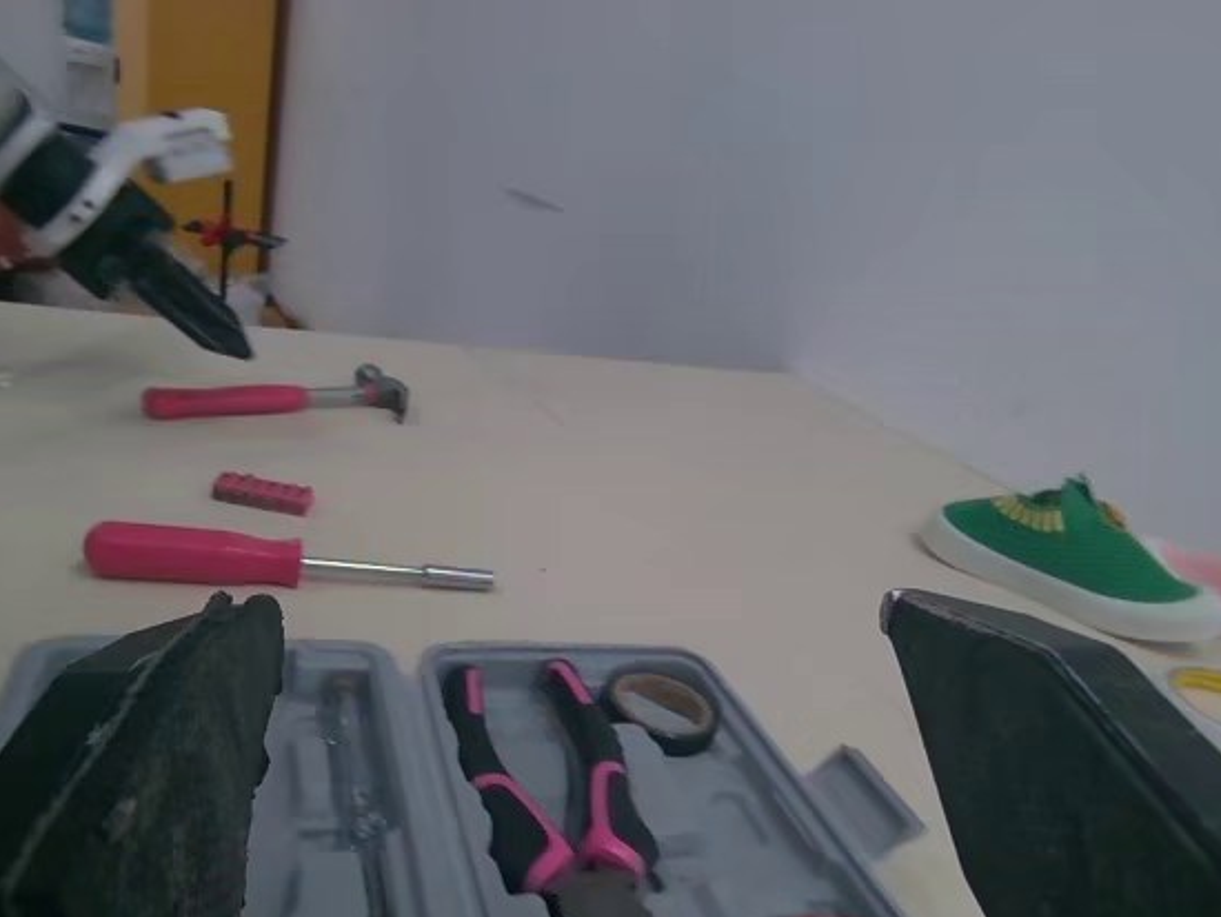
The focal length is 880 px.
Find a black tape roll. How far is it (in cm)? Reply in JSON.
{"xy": [669, 693], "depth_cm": 33.2}
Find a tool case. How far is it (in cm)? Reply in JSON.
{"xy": [762, 842], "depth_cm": 26.6}
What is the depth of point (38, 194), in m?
0.438
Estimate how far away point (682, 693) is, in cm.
33.1
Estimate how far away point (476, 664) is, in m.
0.318
